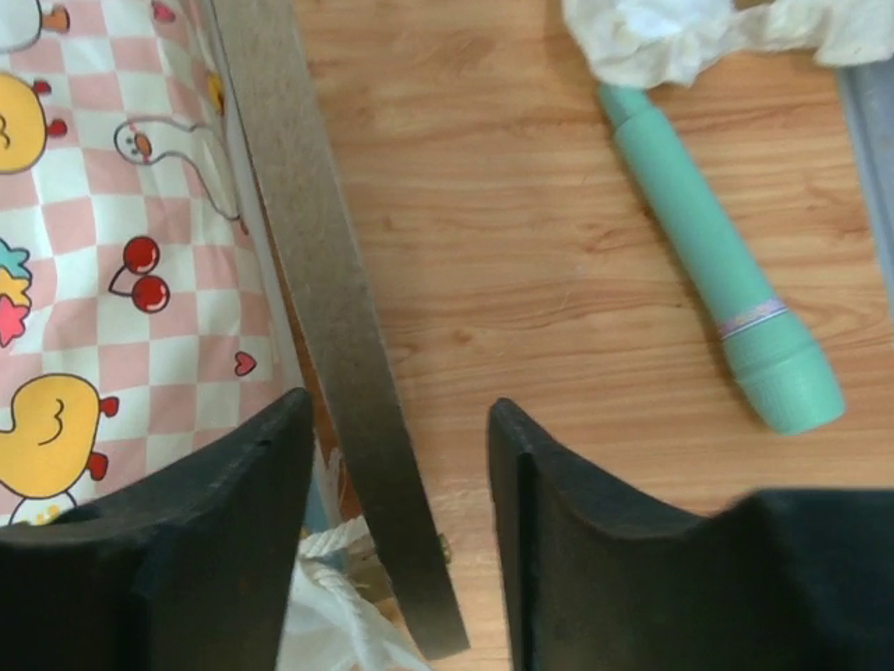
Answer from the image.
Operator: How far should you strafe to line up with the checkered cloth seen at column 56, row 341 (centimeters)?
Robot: Left by 11.3 cm
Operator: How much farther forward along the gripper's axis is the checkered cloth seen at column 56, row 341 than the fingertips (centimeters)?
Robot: Around 3.9 cm
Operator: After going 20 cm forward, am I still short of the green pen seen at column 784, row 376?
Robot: Nope
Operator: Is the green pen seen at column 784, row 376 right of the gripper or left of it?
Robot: Right
